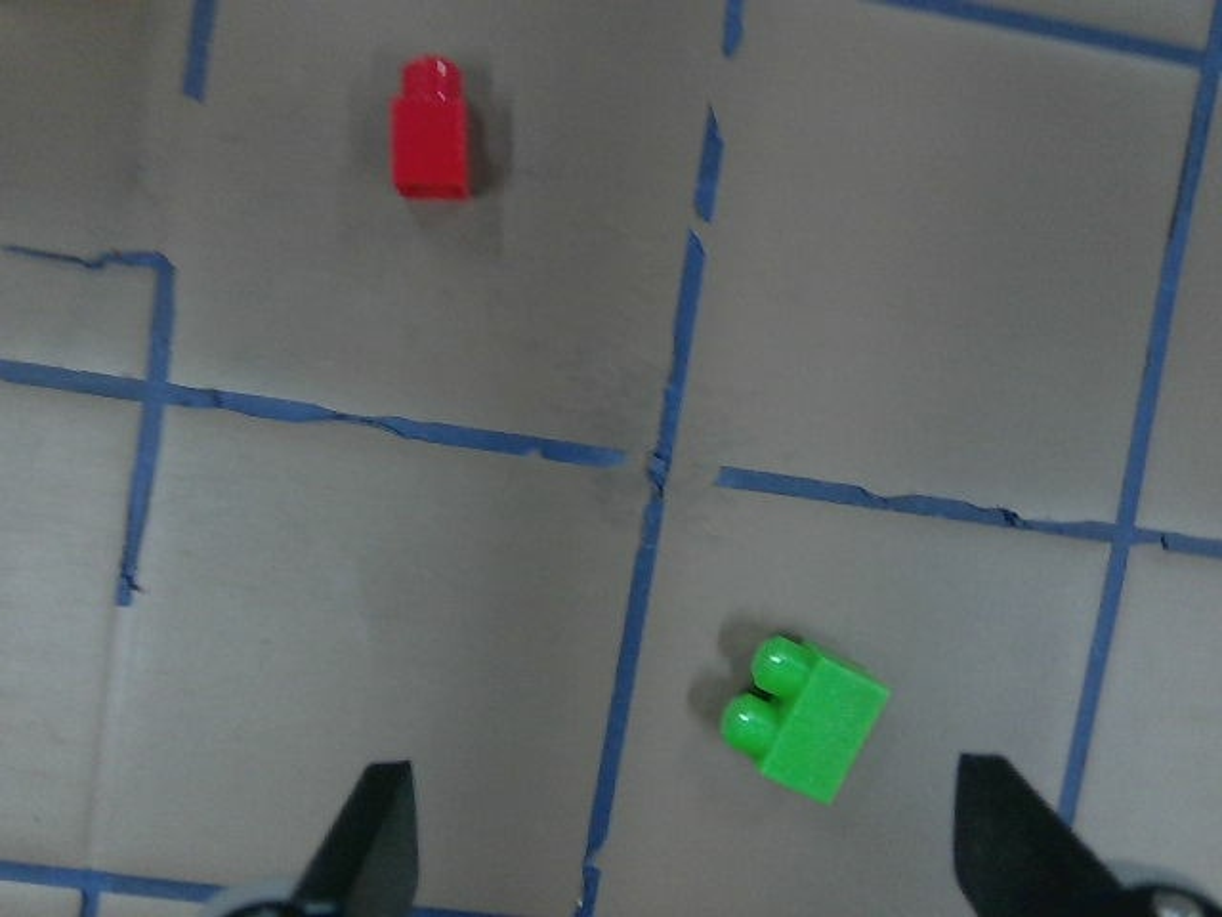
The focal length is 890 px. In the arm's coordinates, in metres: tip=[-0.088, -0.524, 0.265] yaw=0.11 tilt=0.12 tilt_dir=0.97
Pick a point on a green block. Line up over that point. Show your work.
Green block: pixel (804, 734)
Going straight down, the gripper lands at: (599, 565)
Error right in the image ~ 0.092 m
Error up in the image ~ -0.077 m
Image right, in the arm's axes = (cos(yaw), sin(yaw)) = (cos(0.11), sin(0.11)) = (0.994, 0.110)
Image up, in the arm's axes = (-sin(yaw), cos(yaw)) = (-0.110, 0.994)
Move = error right * image right + error up * image up = 0.092 * (0.994, 0.110) + (-0.077) * (-0.110, 0.994) = (0.100, -0.066) m
New position = tip + move = (-0.088, -0.524) + (0.100, -0.066) = (0.012, -0.590) m
Distance to move = sqrt(0.100**2 + (-0.066)**2) = 0.120 m
Lined up before moving (within 0.02 m)? 0.120 >= 0.02, so no
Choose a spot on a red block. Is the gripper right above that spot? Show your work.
Red block: pixel (430, 109)
Going straight down, the gripper lands at: (599, 565)
Error right in the image ~ -0.071 m
Error up in the image ~ 0.203 m
Image right, in the arm's axes = (cos(yaw), sin(yaw)) = (cos(0.11), sin(0.11)) = (0.994, 0.110)
Image up, in the arm's axes = (-sin(yaw), cos(yaw)) = (-0.110, 0.994)
Move = error right * image right + error up * image up = -0.071 * (0.994, 0.110) + 0.203 * (-0.110, 0.994) = (-0.093, 0.194) m
New position = tip + move = (-0.088, -0.524) + (-0.093, 0.194) = (-0.181, -0.330) m
Distance to move = sqrt((-0.093)**2 + 0.194**2) = 0.215 m
Lined up (within 0.02 m)? 0.215 >= 0.02, so no
